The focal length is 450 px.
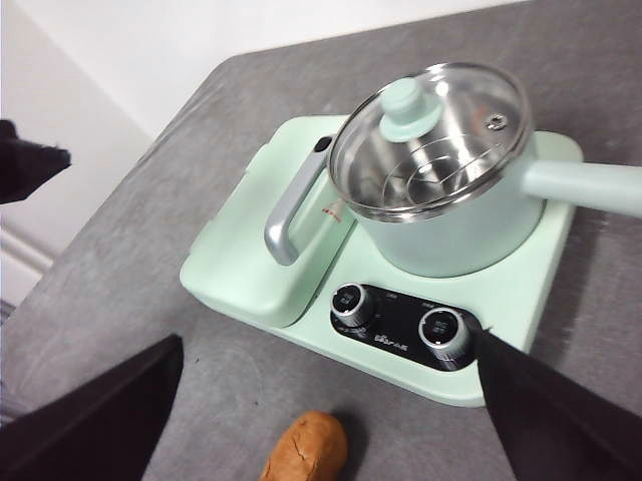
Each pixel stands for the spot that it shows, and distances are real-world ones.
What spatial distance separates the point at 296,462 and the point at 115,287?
1.569 ft

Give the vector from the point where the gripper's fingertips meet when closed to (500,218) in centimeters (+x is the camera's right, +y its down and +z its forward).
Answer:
(12.1, -4.4, 20.0)

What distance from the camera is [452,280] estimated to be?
366mm

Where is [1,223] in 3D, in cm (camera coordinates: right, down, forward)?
(-102.3, -4.7, 141.6)

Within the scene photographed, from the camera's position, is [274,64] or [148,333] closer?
[148,333]

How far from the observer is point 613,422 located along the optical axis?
77 millimetres

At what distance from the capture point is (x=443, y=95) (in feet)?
1.191

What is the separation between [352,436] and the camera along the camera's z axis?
0.388 m

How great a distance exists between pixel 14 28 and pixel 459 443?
5.231 ft

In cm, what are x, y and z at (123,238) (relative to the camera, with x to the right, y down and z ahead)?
(-35.2, 0.0, 77.9)

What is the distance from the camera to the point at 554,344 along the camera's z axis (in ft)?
1.164

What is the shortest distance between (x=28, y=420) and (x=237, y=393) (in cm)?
41.6

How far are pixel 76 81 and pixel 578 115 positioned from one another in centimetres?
150.7

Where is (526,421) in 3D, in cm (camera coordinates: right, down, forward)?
(4.2, 3.9, 9.6)

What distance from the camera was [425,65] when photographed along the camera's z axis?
65.7cm

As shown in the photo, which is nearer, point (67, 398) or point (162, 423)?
point (67, 398)

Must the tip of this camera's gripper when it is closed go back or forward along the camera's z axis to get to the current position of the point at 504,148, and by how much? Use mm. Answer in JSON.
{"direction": "forward", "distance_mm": 183}

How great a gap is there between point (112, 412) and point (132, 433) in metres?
0.011

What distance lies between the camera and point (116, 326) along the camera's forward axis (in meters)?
0.640

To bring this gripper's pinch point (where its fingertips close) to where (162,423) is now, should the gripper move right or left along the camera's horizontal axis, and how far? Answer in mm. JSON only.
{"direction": "left", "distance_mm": 42}

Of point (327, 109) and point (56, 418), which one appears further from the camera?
point (327, 109)

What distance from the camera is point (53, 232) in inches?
60.24

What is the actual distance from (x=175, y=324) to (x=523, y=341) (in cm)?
43.0

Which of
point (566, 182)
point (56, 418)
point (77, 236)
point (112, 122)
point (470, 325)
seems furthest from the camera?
point (112, 122)

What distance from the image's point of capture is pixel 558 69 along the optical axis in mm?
527

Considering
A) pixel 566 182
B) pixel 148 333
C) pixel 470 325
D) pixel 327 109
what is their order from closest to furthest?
pixel 566 182 → pixel 470 325 → pixel 148 333 → pixel 327 109

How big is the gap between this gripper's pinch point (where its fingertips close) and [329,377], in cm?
32.5
